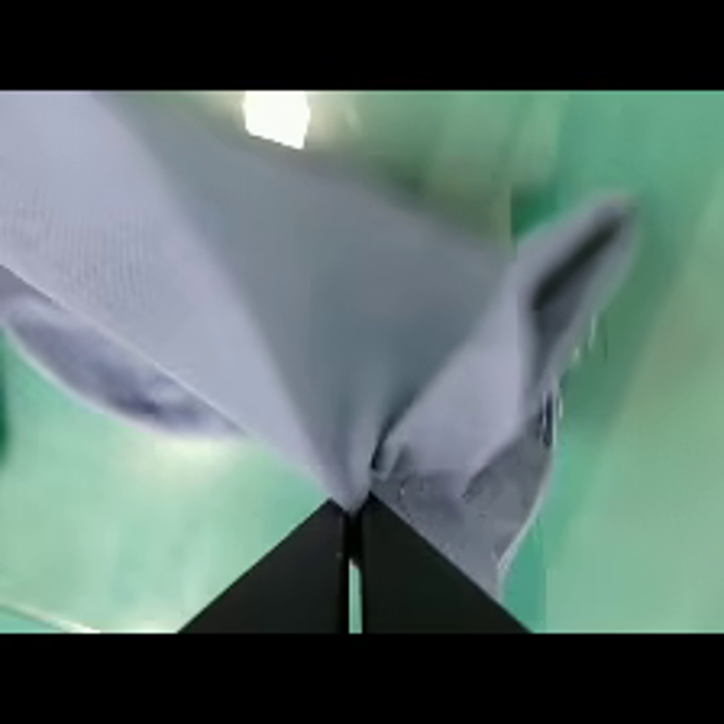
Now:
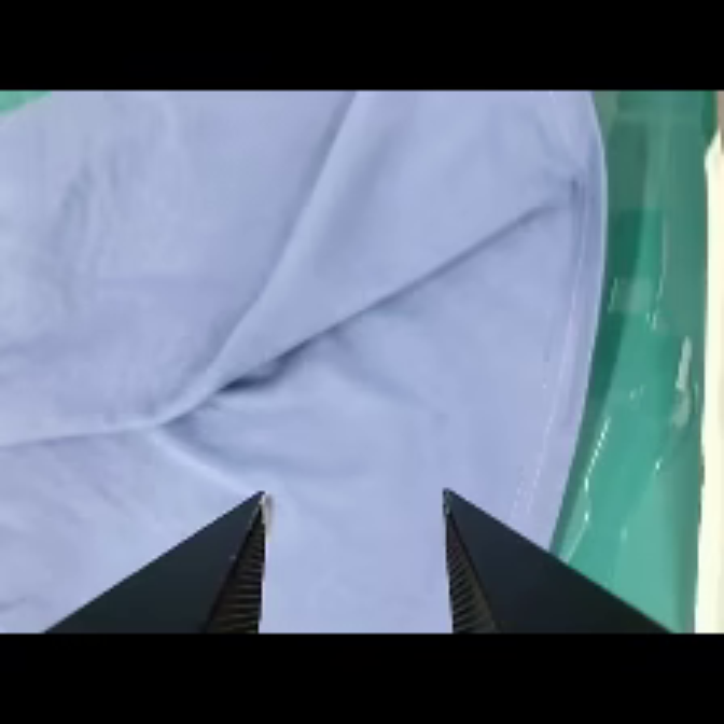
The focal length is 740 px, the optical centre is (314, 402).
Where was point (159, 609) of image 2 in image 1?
on the gripper
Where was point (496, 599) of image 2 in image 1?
on the gripper
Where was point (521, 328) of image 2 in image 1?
out of view
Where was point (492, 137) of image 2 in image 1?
out of view
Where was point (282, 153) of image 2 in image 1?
out of view
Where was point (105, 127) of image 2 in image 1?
out of view
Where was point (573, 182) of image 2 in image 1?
out of view
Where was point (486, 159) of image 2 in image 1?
out of view
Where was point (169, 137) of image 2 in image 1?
out of view
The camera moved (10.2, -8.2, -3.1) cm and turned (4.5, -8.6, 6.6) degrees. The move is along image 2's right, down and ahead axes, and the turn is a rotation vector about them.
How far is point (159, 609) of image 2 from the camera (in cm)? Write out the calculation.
In image 1: it moves with the camera, so can't triangulate
Depth by eye ≈ 11.2 cm
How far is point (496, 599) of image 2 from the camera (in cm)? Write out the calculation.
In image 1: it moves with the camera, so can't triangulate
Depth by eye ≈ 12.1 cm
